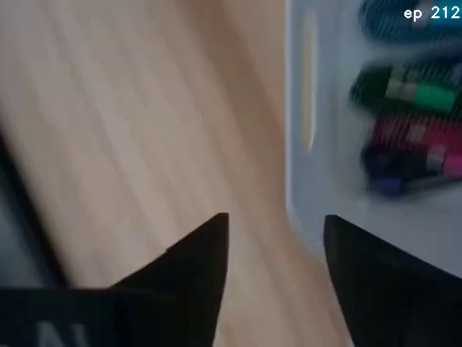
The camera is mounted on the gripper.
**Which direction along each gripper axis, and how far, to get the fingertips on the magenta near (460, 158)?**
right 9.0 cm, up 1.3 cm and forward 4.8 cm

